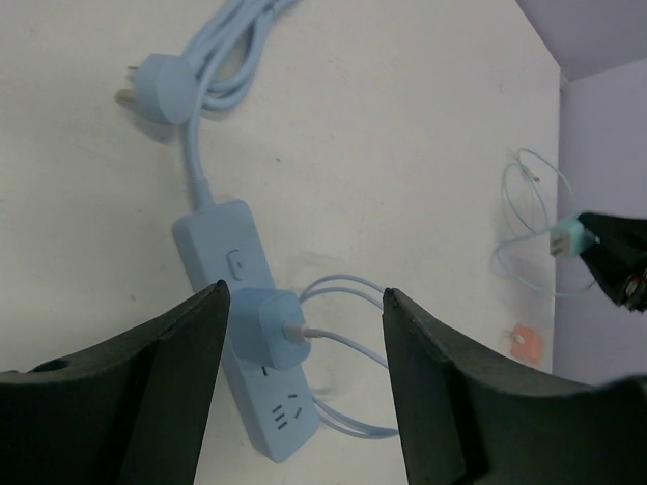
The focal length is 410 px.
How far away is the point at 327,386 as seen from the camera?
1.097 feet

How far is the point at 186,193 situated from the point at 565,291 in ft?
2.463

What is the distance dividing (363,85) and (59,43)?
9.70 inches

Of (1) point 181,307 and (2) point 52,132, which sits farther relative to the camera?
(2) point 52,132

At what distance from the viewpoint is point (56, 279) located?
20.9 centimetres

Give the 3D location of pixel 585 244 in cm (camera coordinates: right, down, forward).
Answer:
(29.4, 0.2, 45.3)

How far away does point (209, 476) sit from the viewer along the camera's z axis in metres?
0.261

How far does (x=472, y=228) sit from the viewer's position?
1.674 feet

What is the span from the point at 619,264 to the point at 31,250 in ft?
1.677

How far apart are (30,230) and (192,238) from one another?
0.079 meters

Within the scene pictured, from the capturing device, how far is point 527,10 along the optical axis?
66.6cm

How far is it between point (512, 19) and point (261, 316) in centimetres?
65.0

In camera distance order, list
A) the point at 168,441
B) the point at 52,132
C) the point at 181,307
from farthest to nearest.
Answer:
the point at 52,132 > the point at 181,307 > the point at 168,441

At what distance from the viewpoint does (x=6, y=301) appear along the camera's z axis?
19.5 centimetres

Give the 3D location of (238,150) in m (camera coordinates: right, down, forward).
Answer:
(-0.060, -0.065, 0.287)

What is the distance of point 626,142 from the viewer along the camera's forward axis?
2.422ft

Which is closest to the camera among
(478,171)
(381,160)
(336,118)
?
(336,118)

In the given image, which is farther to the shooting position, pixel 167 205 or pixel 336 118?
pixel 336 118

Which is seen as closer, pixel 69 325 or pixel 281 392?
pixel 69 325

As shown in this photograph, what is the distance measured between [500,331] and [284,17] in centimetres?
46.6

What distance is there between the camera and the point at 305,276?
32.4cm

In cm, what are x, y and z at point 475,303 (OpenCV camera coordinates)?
(19.0, 7.6, 50.7)

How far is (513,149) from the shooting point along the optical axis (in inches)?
23.86
